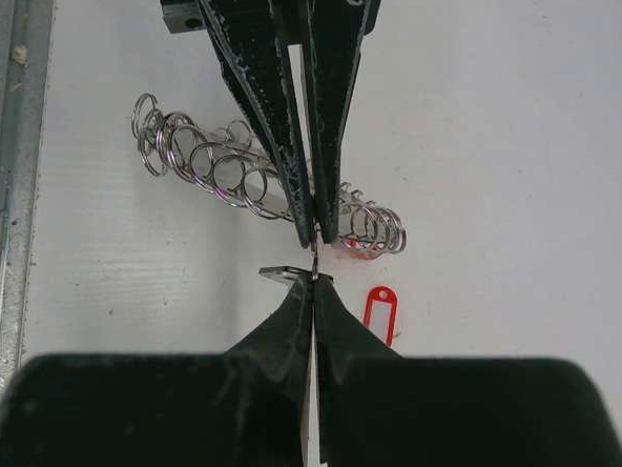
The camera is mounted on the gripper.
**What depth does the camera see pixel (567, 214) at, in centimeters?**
It's about 42.3 cm away.

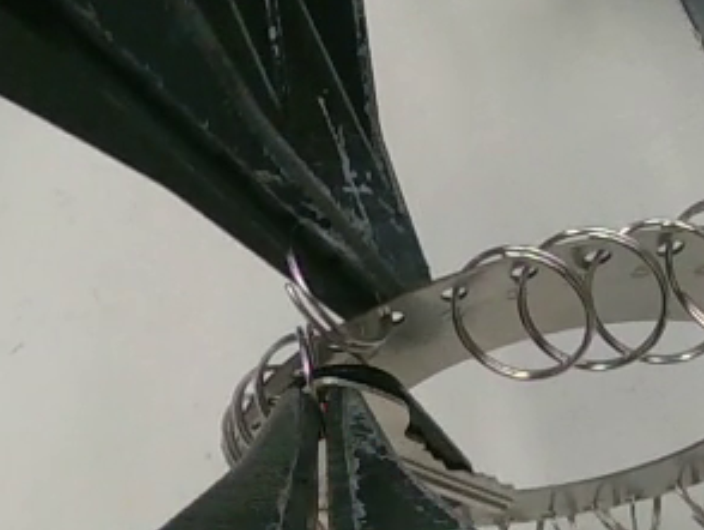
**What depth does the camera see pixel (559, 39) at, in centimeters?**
It's about 43.0 cm away.

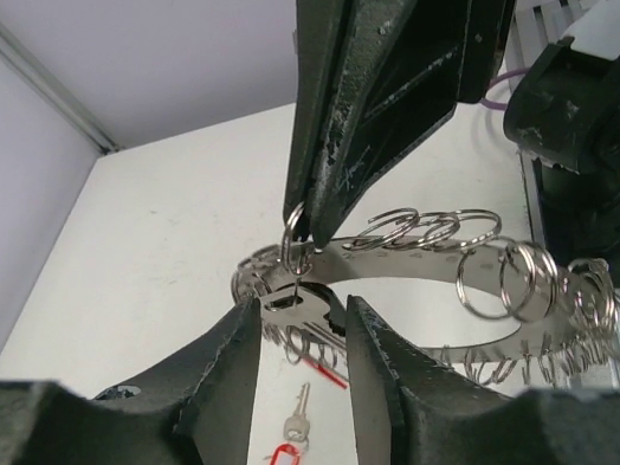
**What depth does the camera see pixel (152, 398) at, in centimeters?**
It's about 6.7 cm away.

